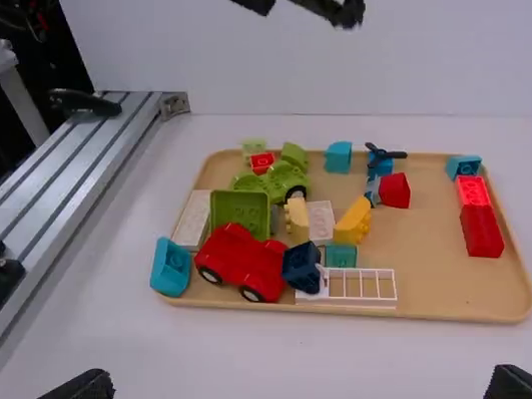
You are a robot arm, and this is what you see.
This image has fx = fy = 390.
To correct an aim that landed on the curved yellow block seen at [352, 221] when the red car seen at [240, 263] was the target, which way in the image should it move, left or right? Left
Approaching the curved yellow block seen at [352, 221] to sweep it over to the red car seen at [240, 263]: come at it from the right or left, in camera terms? Right
